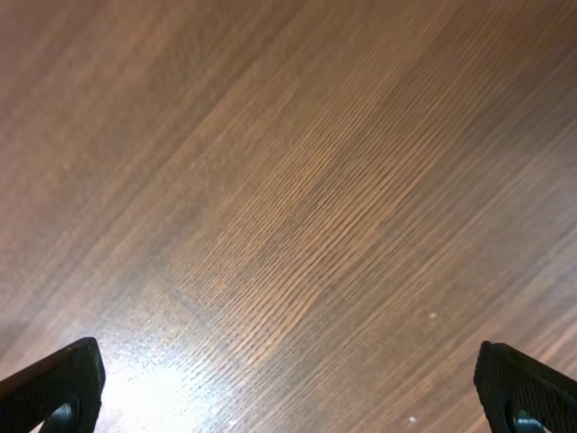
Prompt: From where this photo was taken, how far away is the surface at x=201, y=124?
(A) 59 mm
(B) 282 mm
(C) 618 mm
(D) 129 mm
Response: B

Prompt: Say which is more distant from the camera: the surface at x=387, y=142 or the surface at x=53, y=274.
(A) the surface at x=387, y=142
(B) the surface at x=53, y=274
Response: B

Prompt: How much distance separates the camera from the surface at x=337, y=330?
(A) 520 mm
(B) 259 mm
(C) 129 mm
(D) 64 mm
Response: B

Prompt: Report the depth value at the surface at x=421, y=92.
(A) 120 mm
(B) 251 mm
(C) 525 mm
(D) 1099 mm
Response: B

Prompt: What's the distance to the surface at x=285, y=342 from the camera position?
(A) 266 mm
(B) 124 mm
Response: A

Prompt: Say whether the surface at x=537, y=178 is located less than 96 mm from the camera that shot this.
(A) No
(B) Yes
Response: A

